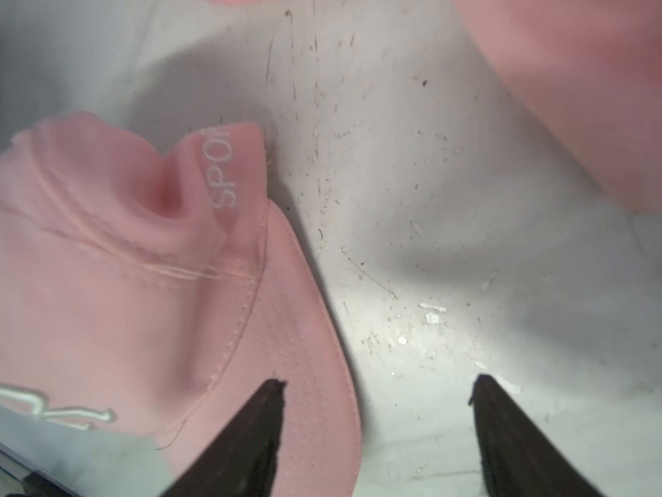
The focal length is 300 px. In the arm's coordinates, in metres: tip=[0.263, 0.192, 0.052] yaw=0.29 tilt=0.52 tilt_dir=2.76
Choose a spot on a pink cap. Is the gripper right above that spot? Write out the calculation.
Pink cap: at (136, 297)
Going straight down, the gripper lands at: (416, 332)
Error right in the image ≈ -0.076 m
Error up in the image ≈ 0.027 m
Image right, in the arm's axes = (cos(yaw), sin(yaw)) = (cos(0.29), sin(0.29)) = (0.958, 0.286)
Image up, in the arm's axes = (-sin(yaw), cos(yaw)) = (-0.286, 0.958)
Move = error right * image right + error up * image up = -0.076 * (0.958, 0.286) + 0.027 * (-0.286, 0.958) = (-0.081, 0.004) m
Target = tip + move = (0.263, 0.192) + (-0.081, 0.004) = (0.182, 0.196) m
Length of the move = sqrt((-0.081)^2 + 0.004^2) = 0.081 m
Lined up (within 0.02 m)? 0.081 >= 0.02, so no
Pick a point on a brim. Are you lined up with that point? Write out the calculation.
Brim: at (289, 348)
Going straight down, the gripper lands at: (416, 332)
Error right in the image ≈ -0.060 m
Error up in the image ≈ -0.015 m
Image right, in the arm's axes = (cos(yaw), sin(yaw)) = (cos(0.29), sin(0.29)) = (0.958, 0.286)
Image up, in the arm's axes = (-sin(yaw), cos(yaw)) = (-0.286, 0.958)
Move = error right * image right + error up * image up = -0.060 * (0.958, 0.286) + (-0.015) * (-0.286, 0.958) = (-0.053, -0.032) m
Target = tip + move = (0.263, 0.192) + (-0.053, -0.032) = (0.210, 0.160) m
Length of the move = sqrt((-0.053)^2 + (-0.032)^2) = 0.062 m
Lined up (within 0.02 m)? 0.062 >= 0.02, so no
